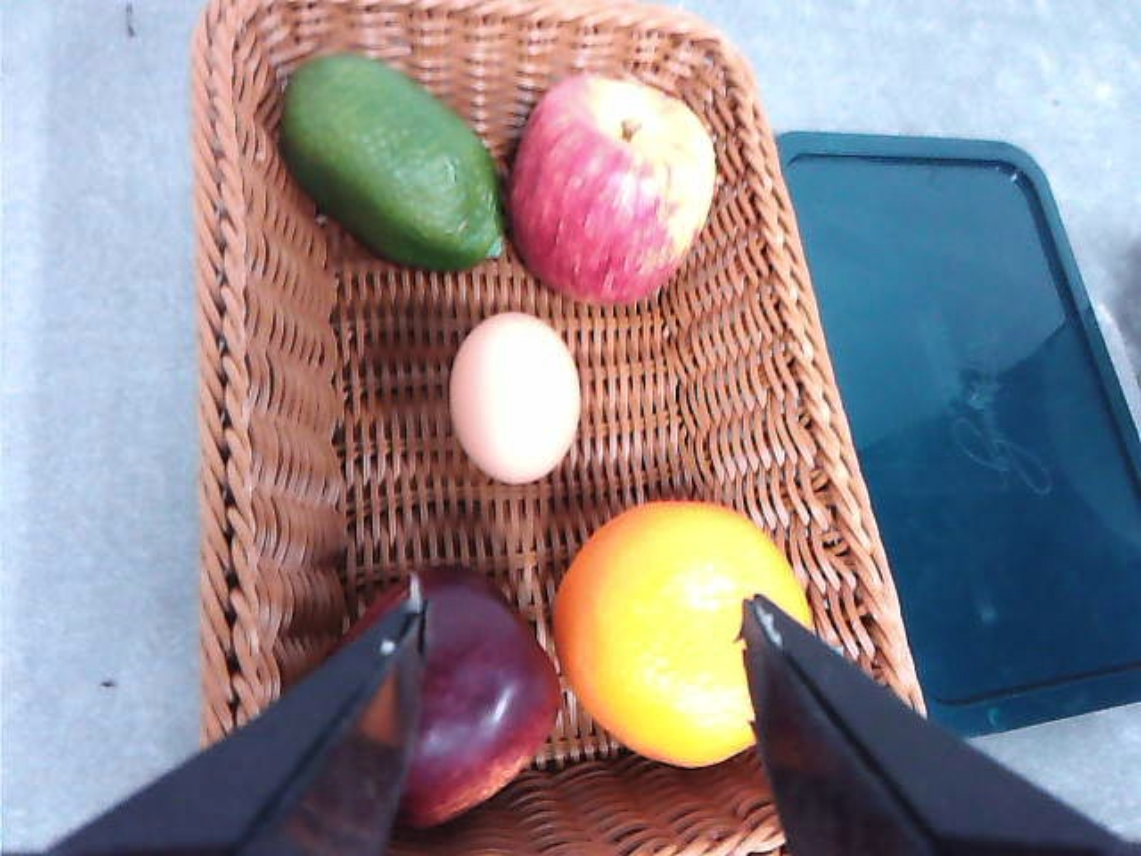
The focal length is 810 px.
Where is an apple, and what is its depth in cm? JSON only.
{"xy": [615, 168], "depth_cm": 25.8}
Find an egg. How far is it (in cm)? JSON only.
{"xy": [512, 387], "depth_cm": 25.8}
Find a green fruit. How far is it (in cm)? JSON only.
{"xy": [385, 159], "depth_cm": 25.9}
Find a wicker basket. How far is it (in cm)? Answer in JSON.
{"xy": [339, 480], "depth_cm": 27.1}
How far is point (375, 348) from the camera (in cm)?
29.1
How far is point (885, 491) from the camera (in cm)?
33.9
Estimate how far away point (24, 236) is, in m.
0.283
